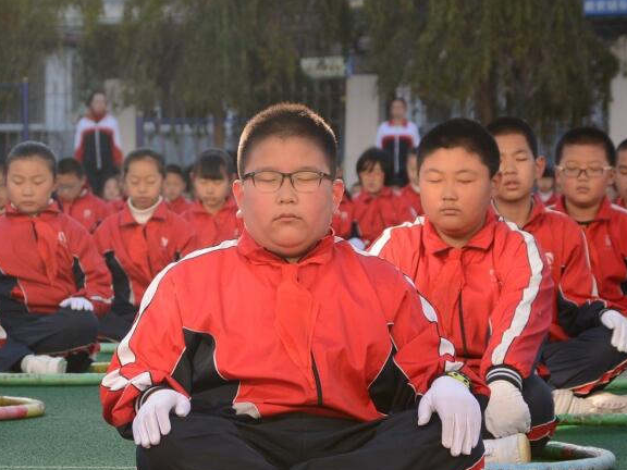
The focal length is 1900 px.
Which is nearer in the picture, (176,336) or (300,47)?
(176,336)

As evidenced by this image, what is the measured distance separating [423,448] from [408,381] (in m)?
0.26

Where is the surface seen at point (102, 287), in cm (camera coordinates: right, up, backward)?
(-130, -33, -1169)

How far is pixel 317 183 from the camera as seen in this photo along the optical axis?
490cm

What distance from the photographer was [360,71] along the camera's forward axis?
27.7 metres

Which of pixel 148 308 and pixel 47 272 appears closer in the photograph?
pixel 148 308

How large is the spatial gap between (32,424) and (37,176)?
136 inches

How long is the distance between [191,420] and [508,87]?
20925 millimetres

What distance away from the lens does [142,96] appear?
83.8ft

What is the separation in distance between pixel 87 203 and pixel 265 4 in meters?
9.24

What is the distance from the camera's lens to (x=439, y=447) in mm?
4776

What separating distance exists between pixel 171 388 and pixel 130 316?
27.9 ft

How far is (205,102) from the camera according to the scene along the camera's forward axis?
82.8ft

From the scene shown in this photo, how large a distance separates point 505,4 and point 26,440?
1741 centimetres

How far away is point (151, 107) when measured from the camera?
25.8m

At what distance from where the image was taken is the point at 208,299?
4.91 meters

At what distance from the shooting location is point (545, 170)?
66.5ft

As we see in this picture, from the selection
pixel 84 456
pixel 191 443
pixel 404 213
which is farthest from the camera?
pixel 404 213

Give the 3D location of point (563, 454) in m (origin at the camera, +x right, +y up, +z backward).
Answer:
(0.90, -0.79, -6.89)

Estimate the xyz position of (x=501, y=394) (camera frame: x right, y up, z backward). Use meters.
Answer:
(0.56, -0.48, -5.75)

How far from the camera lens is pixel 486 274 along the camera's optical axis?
21.2 feet

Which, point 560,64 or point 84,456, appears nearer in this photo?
point 84,456

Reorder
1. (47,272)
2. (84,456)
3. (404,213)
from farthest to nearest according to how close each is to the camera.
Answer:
(404,213) > (47,272) > (84,456)
